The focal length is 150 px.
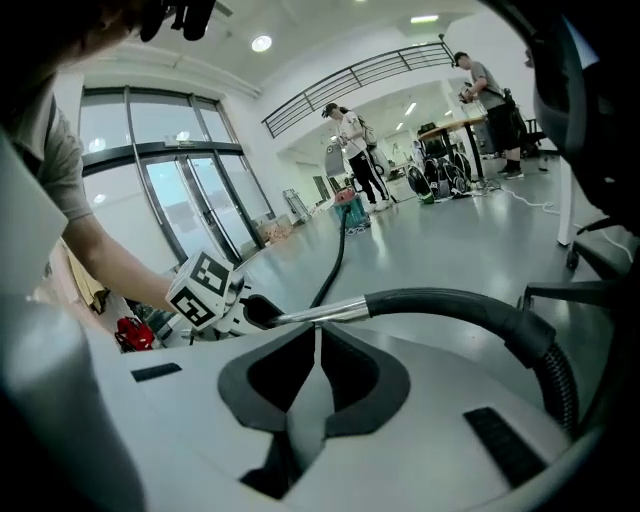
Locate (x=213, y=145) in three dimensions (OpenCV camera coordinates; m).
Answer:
(-2.280, -2.305, 2.563)

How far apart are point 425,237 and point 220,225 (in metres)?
3.028

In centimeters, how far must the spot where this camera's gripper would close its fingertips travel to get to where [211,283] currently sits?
14.0

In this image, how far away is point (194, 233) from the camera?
211.2cm

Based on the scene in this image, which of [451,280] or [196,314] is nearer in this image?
[196,314]

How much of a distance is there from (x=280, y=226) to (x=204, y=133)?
2.876 metres

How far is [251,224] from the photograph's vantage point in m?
3.193

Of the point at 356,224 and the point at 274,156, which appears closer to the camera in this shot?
the point at 356,224

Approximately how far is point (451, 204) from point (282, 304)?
5.470ft

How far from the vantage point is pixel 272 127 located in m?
4.003

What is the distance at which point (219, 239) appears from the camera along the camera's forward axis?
2481 mm

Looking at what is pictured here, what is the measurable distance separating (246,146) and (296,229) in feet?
8.639

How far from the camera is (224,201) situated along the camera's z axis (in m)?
2.745

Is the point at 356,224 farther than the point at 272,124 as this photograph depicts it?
No

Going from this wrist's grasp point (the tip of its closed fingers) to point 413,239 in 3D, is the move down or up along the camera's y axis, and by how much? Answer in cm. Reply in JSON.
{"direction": "up", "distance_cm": 12.0}

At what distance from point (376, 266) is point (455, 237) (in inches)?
20.12

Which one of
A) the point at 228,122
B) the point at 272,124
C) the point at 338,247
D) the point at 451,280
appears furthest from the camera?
the point at 272,124

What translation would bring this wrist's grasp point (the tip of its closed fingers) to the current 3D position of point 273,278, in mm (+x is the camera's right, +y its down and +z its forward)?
(-418, 235, 1341)

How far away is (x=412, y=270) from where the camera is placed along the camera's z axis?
0.667 meters

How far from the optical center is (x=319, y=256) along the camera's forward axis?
4.685ft

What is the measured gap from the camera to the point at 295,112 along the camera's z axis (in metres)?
3.622

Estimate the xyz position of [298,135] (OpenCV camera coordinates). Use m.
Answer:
(-0.532, -3.387, 3.850)

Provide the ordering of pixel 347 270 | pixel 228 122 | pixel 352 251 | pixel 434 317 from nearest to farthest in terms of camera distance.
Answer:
1. pixel 434 317
2. pixel 347 270
3. pixel 352 251
4. pixel 228 122

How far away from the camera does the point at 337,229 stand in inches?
81.05

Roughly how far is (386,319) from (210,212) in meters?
3.062

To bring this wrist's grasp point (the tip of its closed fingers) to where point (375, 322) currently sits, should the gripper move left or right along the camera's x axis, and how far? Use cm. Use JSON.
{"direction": "right", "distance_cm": 23.1}

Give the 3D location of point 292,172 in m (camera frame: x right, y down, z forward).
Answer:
(-0.839, -2.699, 4.927)
